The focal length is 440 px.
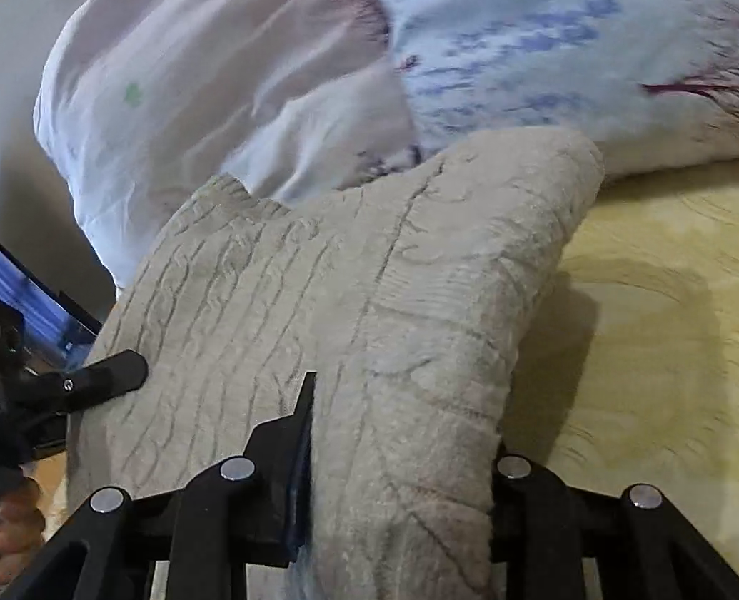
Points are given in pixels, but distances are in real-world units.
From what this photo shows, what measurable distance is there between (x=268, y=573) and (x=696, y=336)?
0.18 meters

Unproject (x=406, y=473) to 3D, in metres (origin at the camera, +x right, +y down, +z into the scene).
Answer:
(0.007, 0.033, 0.078)

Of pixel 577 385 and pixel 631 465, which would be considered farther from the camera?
pixel 577 385

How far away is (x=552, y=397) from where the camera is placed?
173 mm

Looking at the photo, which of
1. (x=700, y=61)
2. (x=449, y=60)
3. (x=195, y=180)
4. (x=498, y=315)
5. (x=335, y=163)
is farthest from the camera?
(x=195, y=180)

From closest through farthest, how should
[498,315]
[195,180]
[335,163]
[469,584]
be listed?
1. [469,584]
2. [498,315]
3. [335,163]
4. [195,180]

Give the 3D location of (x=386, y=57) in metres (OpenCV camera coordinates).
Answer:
(0.011, -0.165, 0.267)

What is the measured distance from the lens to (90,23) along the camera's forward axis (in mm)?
268

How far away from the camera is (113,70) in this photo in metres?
0.29

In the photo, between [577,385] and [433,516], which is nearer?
[433,516]

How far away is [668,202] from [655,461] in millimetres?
135

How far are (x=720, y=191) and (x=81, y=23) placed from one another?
48.7 centimetres

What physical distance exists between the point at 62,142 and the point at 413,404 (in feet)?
1.55

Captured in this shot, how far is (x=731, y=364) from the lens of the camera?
0.13m

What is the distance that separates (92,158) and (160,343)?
0.922 ft

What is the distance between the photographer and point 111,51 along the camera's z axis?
0.28 meters

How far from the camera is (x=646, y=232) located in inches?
7.41

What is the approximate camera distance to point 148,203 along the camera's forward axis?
373 mm

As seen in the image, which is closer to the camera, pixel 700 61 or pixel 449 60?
pixel 700 61

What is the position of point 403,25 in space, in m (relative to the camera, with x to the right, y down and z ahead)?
(0.019, -0.157, 0.216)

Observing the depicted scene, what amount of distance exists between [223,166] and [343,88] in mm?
127

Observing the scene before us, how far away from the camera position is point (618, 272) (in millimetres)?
188

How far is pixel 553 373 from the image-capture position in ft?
0.59
